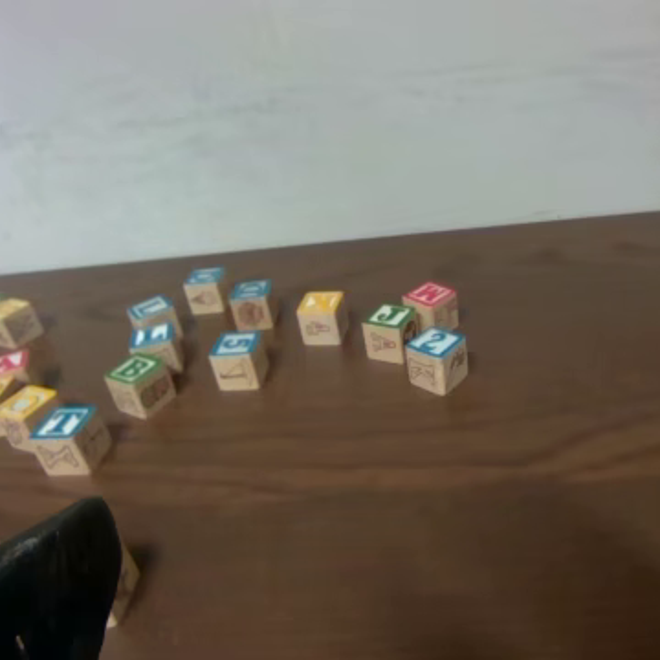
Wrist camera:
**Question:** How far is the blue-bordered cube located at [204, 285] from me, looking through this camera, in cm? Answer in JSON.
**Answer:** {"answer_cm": 50.3}

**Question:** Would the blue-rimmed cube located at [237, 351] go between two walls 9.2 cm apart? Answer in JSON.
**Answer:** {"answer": true}

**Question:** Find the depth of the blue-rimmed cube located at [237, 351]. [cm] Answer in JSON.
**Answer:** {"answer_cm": 40.3}

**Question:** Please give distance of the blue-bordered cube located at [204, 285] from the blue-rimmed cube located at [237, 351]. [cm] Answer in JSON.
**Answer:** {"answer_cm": 12.6}

